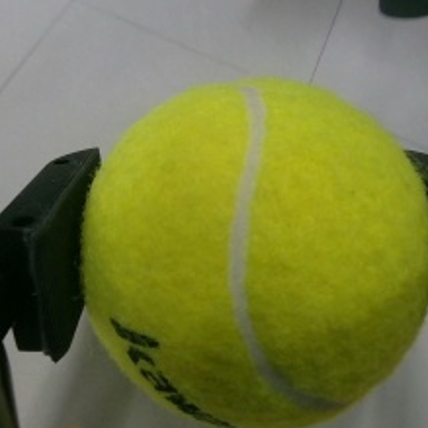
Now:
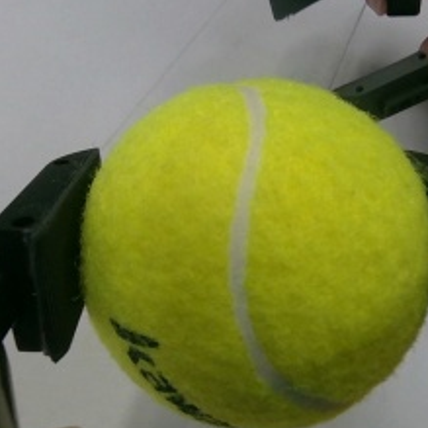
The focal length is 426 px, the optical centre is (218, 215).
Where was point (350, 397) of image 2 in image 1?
on the gripper
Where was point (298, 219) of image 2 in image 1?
moved
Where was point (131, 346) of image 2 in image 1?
on the gripper
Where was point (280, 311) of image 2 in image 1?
moved
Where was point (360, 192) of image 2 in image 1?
moved
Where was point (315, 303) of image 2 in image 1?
moved
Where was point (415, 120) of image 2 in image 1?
out of view
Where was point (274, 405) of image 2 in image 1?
on the gripper
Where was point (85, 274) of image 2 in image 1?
on the gripper
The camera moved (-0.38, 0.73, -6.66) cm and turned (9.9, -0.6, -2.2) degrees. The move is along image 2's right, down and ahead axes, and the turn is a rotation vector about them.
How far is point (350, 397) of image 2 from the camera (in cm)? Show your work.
Same point in image 1: it moves with the camera, so can't triangulate
Estimated depth ≈ 7.3 cm
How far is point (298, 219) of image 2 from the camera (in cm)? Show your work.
Same point in image 1: it moved, so can't triangulate
Estimated depth ≈ 6.4 cm
